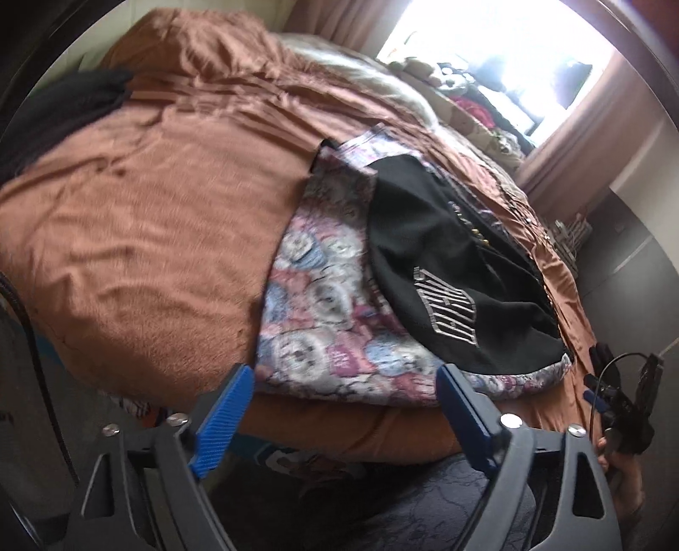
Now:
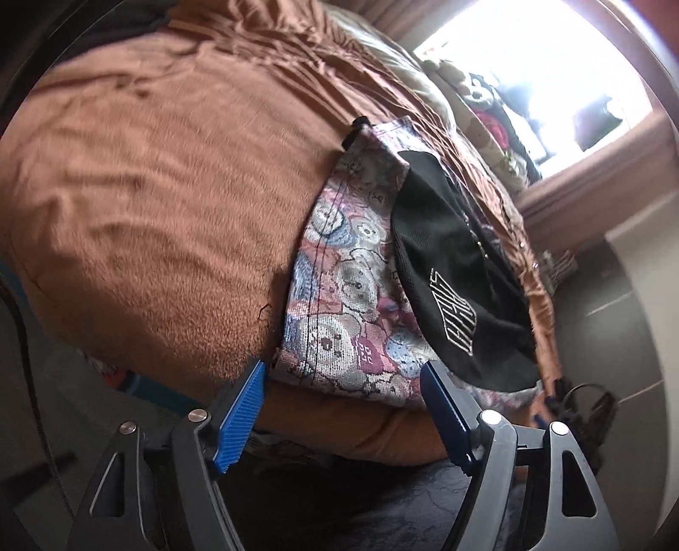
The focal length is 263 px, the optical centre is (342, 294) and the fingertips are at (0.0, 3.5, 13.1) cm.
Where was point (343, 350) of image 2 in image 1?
[316, 359]
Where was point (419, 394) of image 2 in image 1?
[404, 391]
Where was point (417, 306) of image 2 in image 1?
[398, 307]
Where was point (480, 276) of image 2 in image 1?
[475, 263]
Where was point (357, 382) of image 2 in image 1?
[331, 385]
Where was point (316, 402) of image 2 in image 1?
[298, 409]
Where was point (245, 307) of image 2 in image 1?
[227, 335]
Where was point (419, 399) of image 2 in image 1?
[405, 396]
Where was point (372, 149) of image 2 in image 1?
[334, 169]
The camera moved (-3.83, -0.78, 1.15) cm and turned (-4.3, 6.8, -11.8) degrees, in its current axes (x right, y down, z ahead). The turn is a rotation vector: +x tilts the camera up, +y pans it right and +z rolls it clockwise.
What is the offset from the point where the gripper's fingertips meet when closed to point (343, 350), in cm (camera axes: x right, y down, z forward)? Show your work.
Match in image 1: (316, 359)
Lens distortion: small
Without the rotation = (316, 359) rotated by (4.3, -6.8, 11.8) degrees = (274, 330)
Shift in x = 274 - 343 = -69 px
Pixels from centre = 274 - 342 = -68 px
Depth = (focal length · move right - pixels from centre · move ahead) / shift = (263 · (-3.83) - (-68) · 1.15) / (-69) = (-1007.29 - (-78.2)) / (-69) = -929.09 / (-69) = 13.5 cm
Right of the camera = (x - centre x) · depth / focal length = (343 - 342) · 13.5 / 263 = 0.1 cm
Down from the camera = (y - centre y) · depth / focal length = (350 - 294) · 13.5 / 263 = 2.9 cm
From the fingertips = (right, down, depth) - fingertips = (0.1, 2.9, 13.5) - (0.0, 3.5, 13.1) = (0.1, -0.6, 0.4) cm
Between the fingers? maybe
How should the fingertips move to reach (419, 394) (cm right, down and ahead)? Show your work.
Match in image 1: (404, 391)
Lens distortion: small
Without the rotation = (404, 391) rotated by (4.3, -6.8, 11.8) degrees = (353, 375)
Shift in x = 353 - 419 = -66 px
Pixels from centre = 353 - 342 = 11 px
Depth = (focal length · move right - pixels from centre · move ahead) / shift = (263 · (-3.83) - 11 · 1.15) / (-66) = (-1007.29 - 12.65) / (-66) = -1019.94 / (-66) = 15.5 cm
Right of the camera ≈ 5.0 cm
Down from the camera ≈ 6.4 cm
From the fingertips = (right, down, depth) - fingertips = (5.0, 6.4, 15.5) - (0.0, 3.5, 13.1) = (5.0, 2.9, 2.4) cm
Between the fingers? no
